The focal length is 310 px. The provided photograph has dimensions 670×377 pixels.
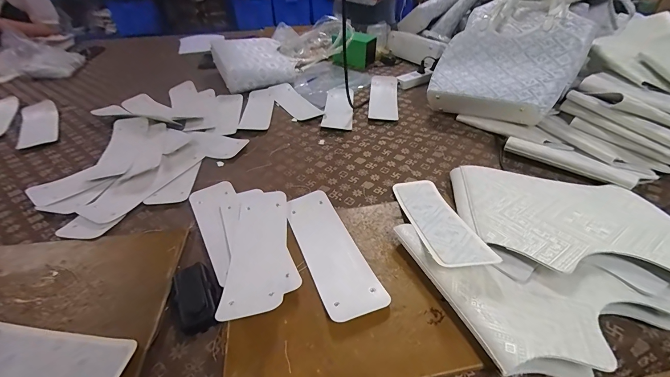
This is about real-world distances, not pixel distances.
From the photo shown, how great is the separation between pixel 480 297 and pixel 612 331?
0.574 feet

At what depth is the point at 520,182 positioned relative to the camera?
1.891ft

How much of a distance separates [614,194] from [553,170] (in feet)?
0.438

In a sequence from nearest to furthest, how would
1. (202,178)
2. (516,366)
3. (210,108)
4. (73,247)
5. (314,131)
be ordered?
(516,366) < (73,247) < (202,178) < (314,131) < (210,108)

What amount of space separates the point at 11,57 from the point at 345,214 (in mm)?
1332

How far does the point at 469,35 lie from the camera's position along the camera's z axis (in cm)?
88.3

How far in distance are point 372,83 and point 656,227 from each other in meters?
0.809

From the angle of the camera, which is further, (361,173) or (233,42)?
(233,42)

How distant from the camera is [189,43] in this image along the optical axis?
5.018ft

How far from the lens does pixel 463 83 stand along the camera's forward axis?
0.817 meters

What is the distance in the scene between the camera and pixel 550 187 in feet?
1.834

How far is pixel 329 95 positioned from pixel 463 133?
1.478 ft

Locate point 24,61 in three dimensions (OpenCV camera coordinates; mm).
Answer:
(-1100, -449, 1091)

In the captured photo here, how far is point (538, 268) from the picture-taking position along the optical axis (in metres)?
0.439

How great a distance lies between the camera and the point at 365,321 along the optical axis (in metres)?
0.403

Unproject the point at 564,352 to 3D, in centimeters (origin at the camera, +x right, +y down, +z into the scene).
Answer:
(24.9, 17.8, 33.4)

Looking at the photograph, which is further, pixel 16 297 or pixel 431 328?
pixel 16 297

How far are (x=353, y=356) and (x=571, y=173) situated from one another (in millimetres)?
599

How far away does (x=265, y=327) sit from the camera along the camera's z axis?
1.332ft

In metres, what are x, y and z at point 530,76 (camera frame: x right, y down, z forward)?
(0.478, -0.274, 0.753)

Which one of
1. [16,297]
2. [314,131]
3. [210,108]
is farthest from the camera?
[210,108]

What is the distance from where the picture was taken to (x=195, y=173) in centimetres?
69.5
